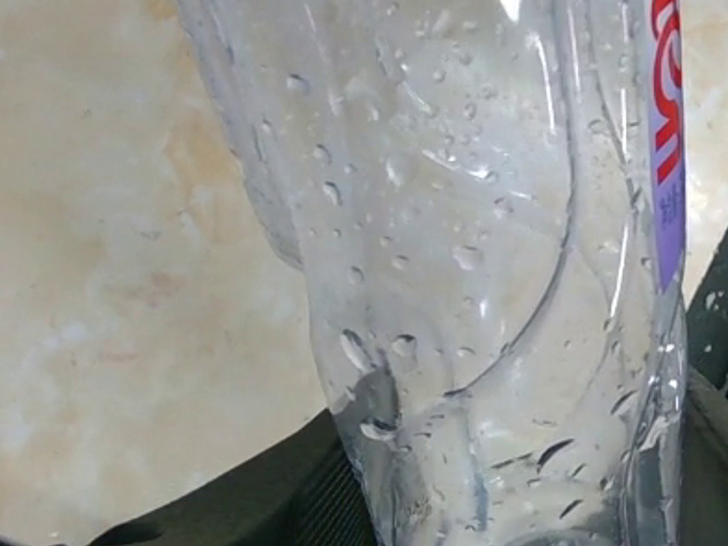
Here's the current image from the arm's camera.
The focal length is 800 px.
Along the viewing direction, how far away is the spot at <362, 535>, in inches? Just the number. 4.5
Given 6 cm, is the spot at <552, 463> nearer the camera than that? No.
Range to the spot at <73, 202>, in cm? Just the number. 26.4
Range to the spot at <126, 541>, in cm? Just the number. 7.8
